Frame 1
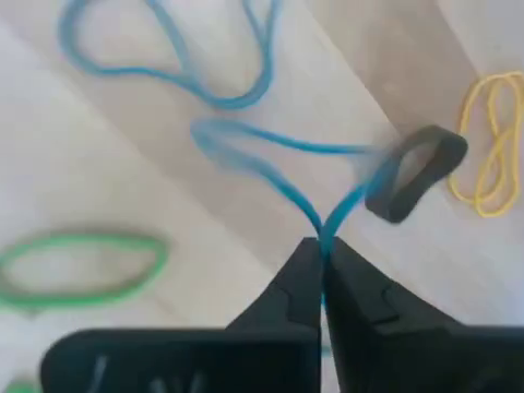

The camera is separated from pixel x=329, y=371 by 20.7 centimeters.
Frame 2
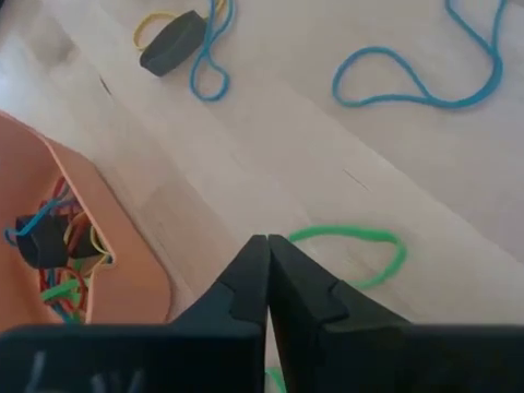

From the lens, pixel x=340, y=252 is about 19.3 centimeters away.
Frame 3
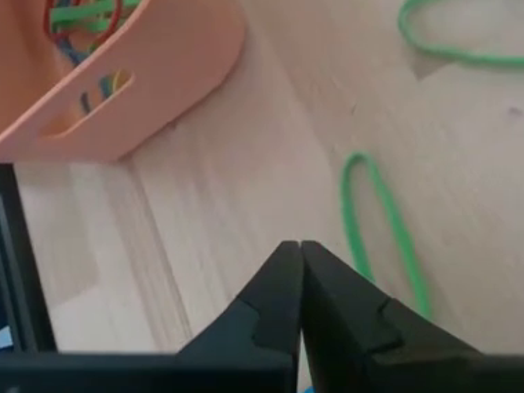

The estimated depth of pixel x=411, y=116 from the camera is 17.6 centimeters.
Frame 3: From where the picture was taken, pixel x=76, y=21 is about 24.2 centimeters away.
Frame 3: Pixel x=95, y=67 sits 15.1 centimeters from the camera.
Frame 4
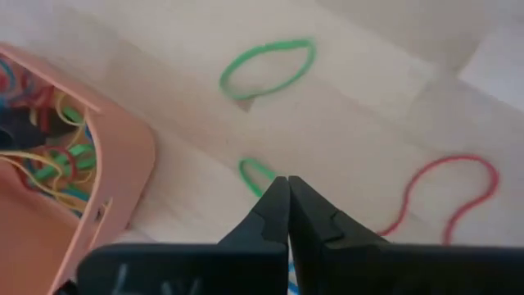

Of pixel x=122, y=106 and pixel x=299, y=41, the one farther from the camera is pixel x=122, y=106.
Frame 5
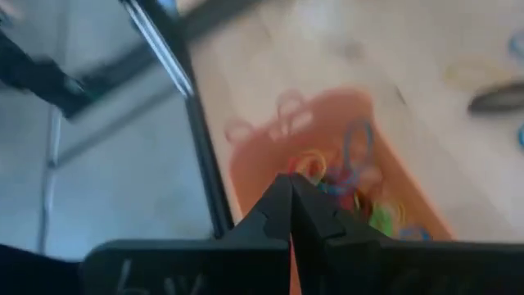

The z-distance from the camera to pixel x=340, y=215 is 7.4 centimeters.
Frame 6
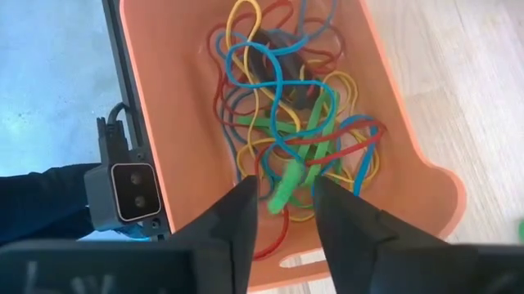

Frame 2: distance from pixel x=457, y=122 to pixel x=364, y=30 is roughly 7.7 centimeters
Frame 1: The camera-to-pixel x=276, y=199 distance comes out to 17.0 centimeters.
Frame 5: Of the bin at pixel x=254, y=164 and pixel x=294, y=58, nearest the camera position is the bin at pixel x=254, y=164.
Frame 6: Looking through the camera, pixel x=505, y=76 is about 18.1 centimeters away.
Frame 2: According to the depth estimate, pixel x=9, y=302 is 28.0 centimeters from the camera.
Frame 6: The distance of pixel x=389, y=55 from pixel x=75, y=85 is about 115.3 centimeters.
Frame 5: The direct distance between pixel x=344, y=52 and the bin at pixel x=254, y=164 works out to 20.2 centimeters.
